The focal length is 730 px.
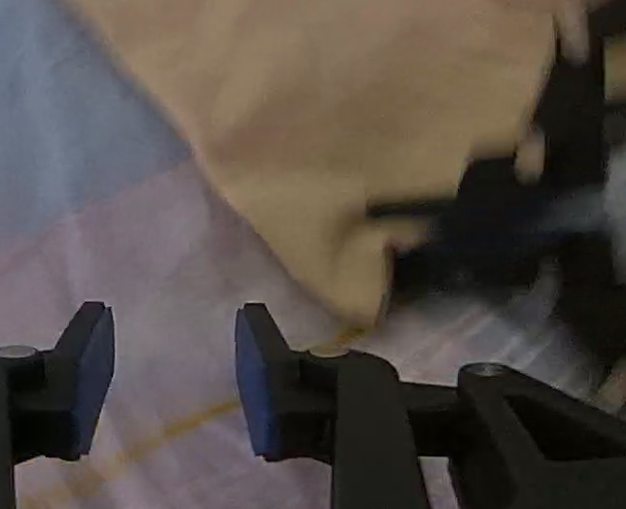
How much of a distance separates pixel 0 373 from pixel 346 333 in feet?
0.327

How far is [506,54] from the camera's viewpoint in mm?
204

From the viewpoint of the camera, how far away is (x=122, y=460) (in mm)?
155

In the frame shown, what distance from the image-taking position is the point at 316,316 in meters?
0.177

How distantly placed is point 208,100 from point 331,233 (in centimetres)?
4.8

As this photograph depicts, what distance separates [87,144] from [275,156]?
0.050m

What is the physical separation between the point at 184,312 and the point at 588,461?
11.4 centimetres

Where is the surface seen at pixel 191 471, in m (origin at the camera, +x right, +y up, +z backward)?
(-0.026, -0.049, -0.156)

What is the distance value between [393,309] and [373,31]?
0.080m

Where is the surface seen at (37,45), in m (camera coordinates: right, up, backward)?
(-0.079, 0.060, -0.193)

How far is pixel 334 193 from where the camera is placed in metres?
0.187

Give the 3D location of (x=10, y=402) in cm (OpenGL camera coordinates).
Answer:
(-3.7, -1.9, -8.5)

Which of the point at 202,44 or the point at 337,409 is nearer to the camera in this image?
the point at 337,409

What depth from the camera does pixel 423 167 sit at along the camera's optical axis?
0.628 feet

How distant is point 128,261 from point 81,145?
0.118ft

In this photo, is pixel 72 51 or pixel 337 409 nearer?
pixel 337 409

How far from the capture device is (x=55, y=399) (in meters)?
0.093

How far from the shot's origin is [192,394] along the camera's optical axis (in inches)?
6.42

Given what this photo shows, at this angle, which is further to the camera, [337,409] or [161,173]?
[161,173]

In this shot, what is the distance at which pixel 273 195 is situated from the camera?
18.5 centimetres

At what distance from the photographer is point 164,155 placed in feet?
0.608
